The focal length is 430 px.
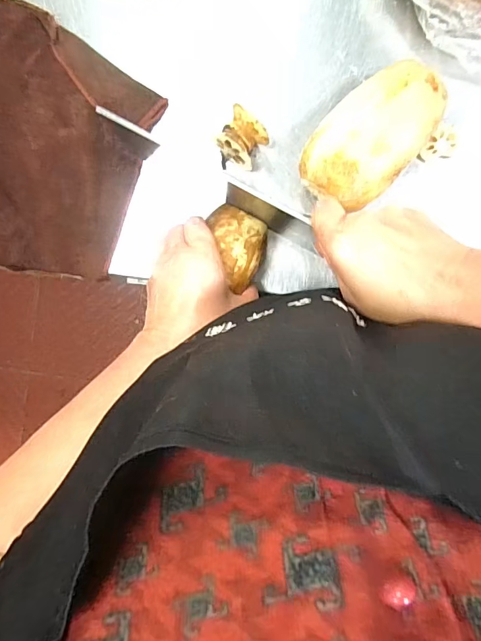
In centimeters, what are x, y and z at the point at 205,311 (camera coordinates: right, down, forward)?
(-2.6, -0.8, 32.5)

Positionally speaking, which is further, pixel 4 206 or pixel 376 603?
pixel 4 206

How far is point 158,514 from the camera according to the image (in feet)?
0.541

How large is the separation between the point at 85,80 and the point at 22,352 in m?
1.093

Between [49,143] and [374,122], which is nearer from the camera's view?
[374,122]

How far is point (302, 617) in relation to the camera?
131 millimetres

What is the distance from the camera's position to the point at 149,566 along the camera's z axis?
0.153m

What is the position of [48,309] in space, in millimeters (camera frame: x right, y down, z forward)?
(-561, -39, 1260)

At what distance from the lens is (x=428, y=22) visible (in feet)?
1.177

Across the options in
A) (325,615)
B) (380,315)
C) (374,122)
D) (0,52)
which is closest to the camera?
(325,615)

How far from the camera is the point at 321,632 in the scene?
12.8 cm

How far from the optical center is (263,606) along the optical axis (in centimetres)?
13.9

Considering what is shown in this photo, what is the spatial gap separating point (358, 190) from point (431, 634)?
0.981 ft

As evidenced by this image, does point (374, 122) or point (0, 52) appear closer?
point (374, 122)

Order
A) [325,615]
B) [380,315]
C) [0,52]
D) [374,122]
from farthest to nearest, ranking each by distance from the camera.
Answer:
[0,52] → [374,122] → [380,315] → [325,615]

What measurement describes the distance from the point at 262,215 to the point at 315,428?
24.8cm

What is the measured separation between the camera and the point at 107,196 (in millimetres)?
411

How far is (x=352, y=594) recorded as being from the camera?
0.440 ft

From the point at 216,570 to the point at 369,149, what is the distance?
12.17 inches

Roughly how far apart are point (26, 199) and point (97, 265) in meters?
0.094

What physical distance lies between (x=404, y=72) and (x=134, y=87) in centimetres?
24.5

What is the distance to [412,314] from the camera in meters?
0.261

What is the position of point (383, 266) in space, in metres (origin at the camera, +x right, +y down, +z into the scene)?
(0.088, -0.034, 0.259)
